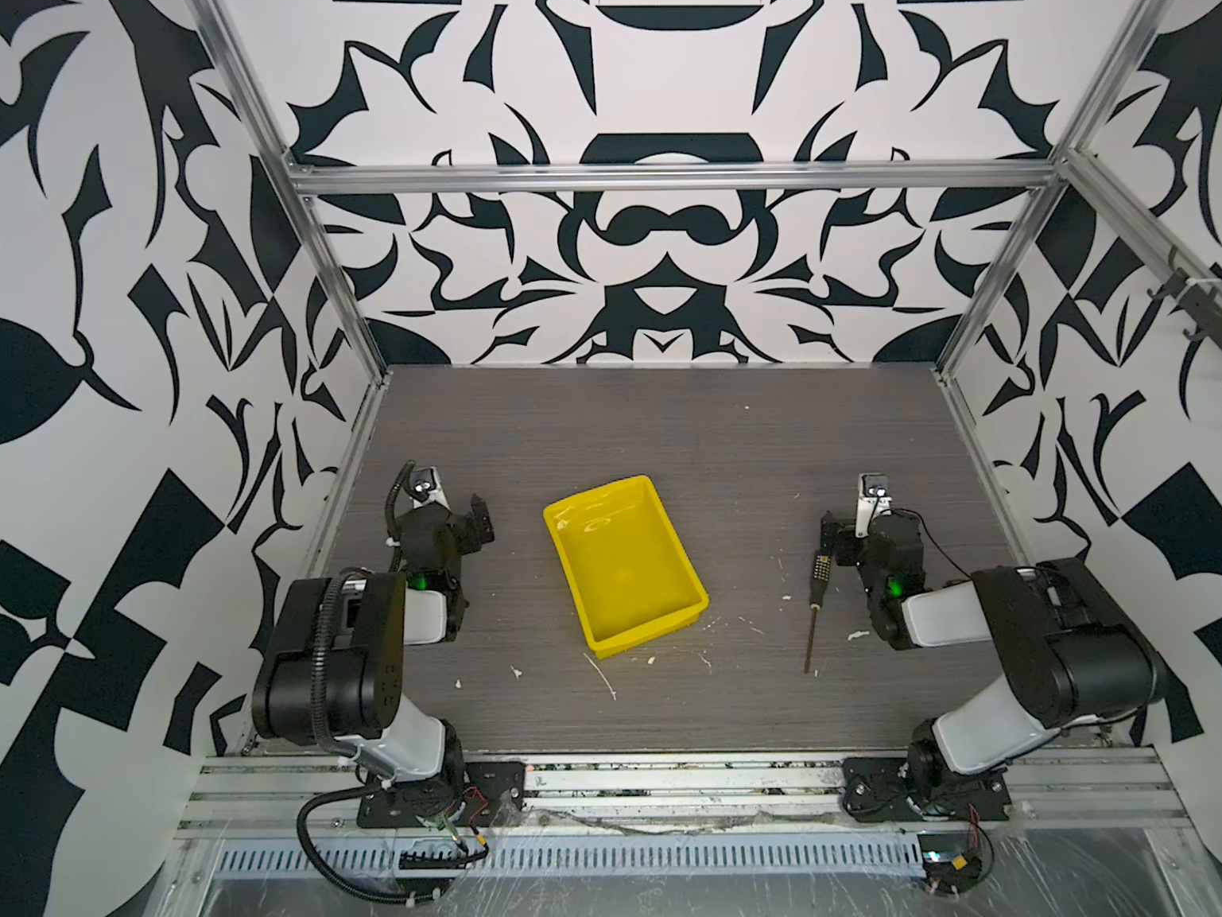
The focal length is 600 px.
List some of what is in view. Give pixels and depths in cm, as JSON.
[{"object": "yellow plastic bin", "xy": [629, 577], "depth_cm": 95.5}, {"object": "aluminium frame crossbar", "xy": [291, 177], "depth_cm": 93.5}, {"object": "aluminium base rail", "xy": [215, 794], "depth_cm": 76.7}]
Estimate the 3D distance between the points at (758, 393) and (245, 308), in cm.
91.8
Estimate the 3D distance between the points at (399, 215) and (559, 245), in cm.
27.1
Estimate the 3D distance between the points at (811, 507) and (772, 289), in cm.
41.3
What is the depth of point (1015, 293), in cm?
106.9
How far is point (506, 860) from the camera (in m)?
0.712
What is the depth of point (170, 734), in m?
0.717
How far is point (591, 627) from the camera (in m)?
0.822
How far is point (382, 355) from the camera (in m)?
1.264
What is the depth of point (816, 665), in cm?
85.9
